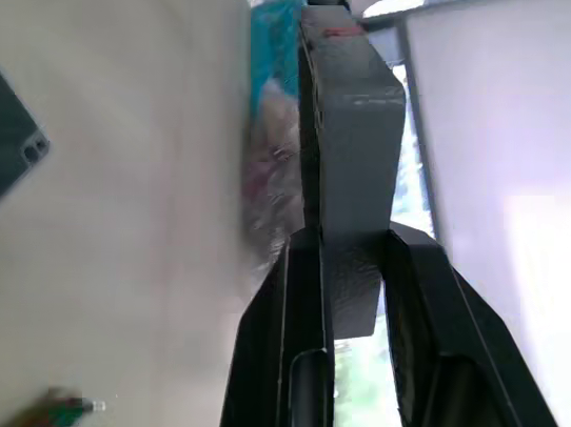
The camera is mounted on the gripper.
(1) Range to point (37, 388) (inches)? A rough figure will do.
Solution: About 8 inches.
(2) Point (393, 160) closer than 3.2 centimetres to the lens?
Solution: No
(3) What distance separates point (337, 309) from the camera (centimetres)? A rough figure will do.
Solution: 10 centimetres from the camera.
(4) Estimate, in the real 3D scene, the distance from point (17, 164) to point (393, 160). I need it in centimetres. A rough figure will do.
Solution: 15 centimetres
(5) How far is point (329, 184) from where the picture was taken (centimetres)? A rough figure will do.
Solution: Close to 8 centimetres.
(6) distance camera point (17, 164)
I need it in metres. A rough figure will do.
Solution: Somewhere near 0.16 metres.
